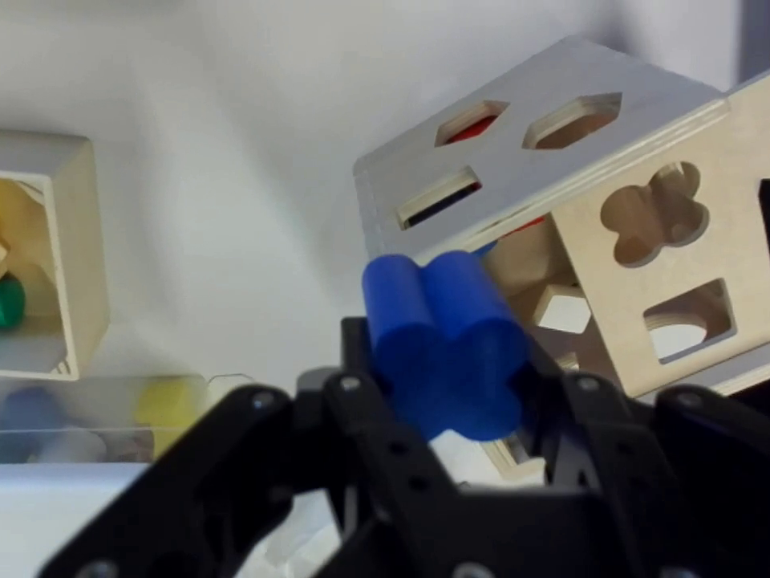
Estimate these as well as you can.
is the blue block at (x=444, y=330) over 2 centimetres wide

yep

What is the distance between the camera and the wooden box at (x=31, y=167) in centimeters? A rough figure will do. Digits only.

30

If I drew a straight line from the wooden box at (x=31, y=167) to the blue block at (x=444, y=330), how long would it be in centimeters? A rough figure will do. Digits only.

25

